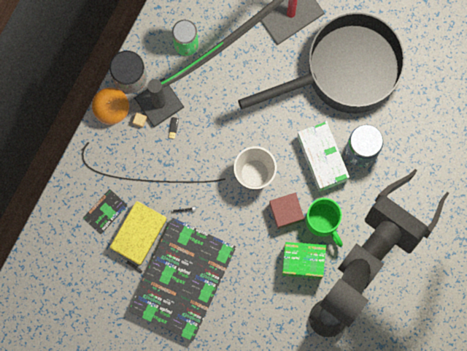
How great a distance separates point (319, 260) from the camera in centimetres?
375.1

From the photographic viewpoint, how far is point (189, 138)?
12.672ft

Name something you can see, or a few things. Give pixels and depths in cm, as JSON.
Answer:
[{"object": "block", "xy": [139, 120], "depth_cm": 384.5}, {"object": "mug", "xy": [325, 219], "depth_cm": 383.6}]

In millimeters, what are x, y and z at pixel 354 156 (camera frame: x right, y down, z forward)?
(253, -40, 3741)

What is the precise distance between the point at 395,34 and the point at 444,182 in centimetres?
33.8

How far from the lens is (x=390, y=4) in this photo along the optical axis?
3.90m

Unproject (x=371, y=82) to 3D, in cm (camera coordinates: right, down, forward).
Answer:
(29.8, -19.9, 387.2)

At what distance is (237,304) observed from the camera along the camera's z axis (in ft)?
12.52

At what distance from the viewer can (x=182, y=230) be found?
3811mm

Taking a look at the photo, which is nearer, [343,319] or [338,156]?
[343,319]

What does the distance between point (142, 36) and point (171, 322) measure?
62.3 cm

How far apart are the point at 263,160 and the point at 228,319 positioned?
345 mm

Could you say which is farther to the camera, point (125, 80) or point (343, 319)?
point (125, 80)

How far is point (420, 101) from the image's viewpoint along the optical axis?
3871 millimetres

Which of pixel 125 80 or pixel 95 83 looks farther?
pixel 95 83

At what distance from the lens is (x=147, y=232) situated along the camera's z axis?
12.482ft

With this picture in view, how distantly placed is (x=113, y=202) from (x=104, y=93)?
0.769ft

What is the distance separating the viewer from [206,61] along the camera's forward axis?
3.74 metres
